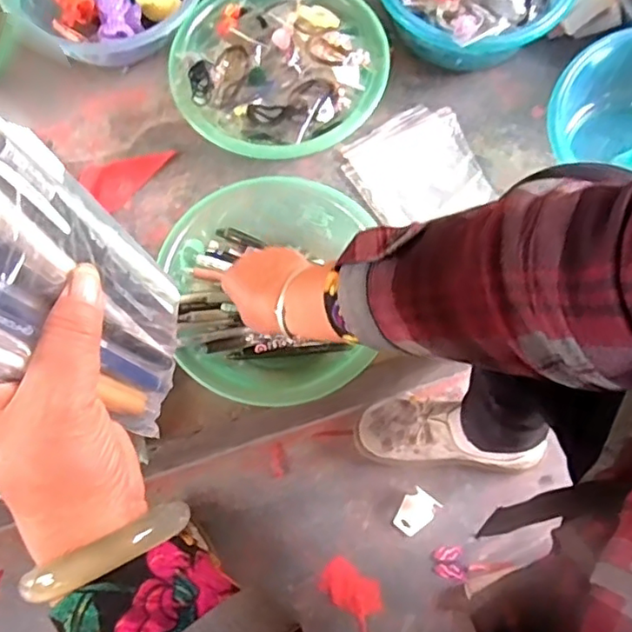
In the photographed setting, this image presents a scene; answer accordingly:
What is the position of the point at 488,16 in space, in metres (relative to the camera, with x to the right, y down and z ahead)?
(0.185, -0.321, 0.694)

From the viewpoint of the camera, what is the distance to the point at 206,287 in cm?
62.9

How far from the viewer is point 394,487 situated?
77.7 centimetres

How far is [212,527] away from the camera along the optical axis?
747 millimetres

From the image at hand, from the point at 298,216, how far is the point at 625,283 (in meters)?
0.44

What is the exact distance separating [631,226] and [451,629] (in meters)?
0.61

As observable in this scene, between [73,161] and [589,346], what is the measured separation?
24.65 inches

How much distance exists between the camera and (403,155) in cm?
72.2

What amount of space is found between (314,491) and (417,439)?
0.508 ft

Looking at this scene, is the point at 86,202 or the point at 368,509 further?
the point at 368,509

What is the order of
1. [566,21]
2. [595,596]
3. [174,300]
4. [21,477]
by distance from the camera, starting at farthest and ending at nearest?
[566,21] → [174,300] → [595,596] → [21,477]

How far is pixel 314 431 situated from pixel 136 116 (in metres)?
0.46

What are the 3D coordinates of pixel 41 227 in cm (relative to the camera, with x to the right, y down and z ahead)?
(-10.7, -3.4, 23.0)

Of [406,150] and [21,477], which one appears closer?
[21,477]

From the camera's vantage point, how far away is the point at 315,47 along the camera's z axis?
686mm

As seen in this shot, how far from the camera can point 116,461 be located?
9.29 inches

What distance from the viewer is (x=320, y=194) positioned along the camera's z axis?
637mm

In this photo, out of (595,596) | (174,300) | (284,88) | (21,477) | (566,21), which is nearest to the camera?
(21,477)

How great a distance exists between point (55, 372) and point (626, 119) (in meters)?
0.73

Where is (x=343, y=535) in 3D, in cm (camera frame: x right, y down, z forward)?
(3.5, 28.4, 75.0)

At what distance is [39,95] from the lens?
2.437 feet

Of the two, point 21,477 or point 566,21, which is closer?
point 21,477

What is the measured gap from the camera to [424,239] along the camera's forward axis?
0.37 metres
